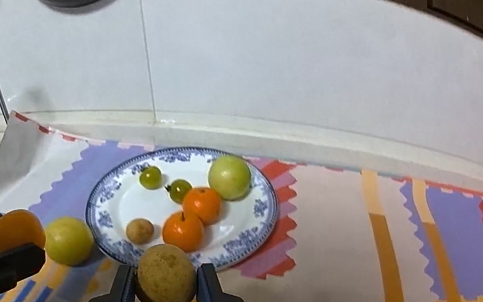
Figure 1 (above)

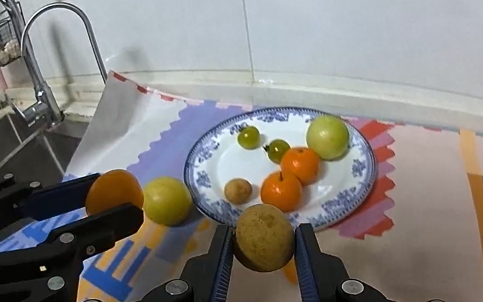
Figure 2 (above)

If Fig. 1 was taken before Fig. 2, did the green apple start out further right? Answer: No
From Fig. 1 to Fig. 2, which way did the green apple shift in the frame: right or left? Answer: Right
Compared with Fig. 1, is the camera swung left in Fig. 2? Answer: Yes
